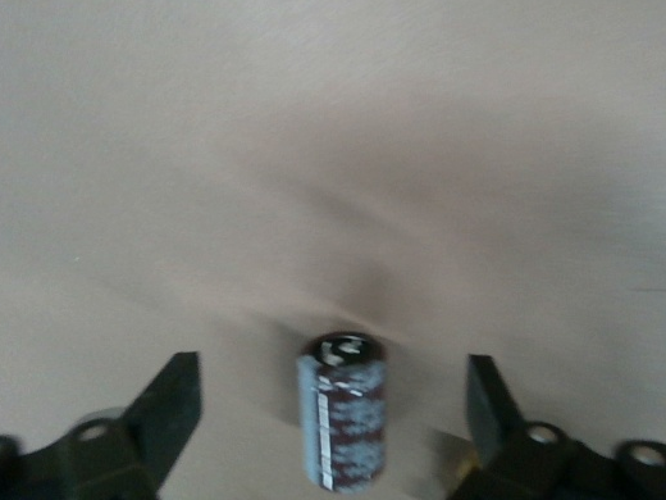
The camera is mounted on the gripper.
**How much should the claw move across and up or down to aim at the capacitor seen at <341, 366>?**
0.3 centimeters right, 0.5 centimeters up

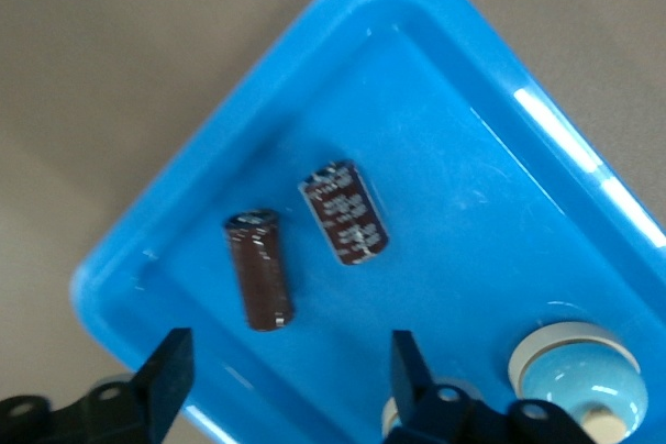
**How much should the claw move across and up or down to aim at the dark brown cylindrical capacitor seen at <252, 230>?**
2.3 centimeters left, 4.2 centimeters up

